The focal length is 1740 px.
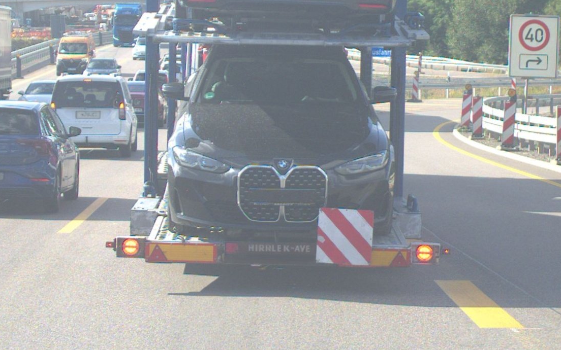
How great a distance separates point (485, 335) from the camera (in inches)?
458

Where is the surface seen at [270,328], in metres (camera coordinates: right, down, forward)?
(-0.07, 1.03, 11.81)

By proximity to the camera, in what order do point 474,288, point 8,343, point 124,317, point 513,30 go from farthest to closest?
1. point 513,30
2. point 474,288
3. point 124,317
4. point 8,343

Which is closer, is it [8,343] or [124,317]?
[8,343]

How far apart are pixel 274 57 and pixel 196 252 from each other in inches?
96.8

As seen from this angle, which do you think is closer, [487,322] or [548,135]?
[487,322]

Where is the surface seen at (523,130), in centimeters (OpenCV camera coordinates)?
(581, -105, 4165)

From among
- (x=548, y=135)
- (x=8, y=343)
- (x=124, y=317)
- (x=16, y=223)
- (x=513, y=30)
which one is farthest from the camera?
(x=513, y=30)

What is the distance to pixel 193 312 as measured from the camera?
12.9 meters

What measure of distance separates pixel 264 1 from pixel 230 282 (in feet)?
7.33

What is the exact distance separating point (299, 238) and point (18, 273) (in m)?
2.49

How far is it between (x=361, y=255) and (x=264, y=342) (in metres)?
2.47

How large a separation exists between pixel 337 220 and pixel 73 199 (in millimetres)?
9371

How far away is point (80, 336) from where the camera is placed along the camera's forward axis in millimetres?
11464

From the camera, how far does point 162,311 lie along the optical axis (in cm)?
1281

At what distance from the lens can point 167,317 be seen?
40.8ft

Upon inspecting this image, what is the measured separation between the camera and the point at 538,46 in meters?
44.2

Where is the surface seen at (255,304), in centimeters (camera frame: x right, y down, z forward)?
(-19, 98, 1323)

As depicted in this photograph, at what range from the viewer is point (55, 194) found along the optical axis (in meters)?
21.5

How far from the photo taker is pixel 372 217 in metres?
13.2

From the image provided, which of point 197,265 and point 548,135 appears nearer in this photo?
point 197,265

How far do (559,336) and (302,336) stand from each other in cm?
180

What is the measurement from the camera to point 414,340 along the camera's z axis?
1139 cm
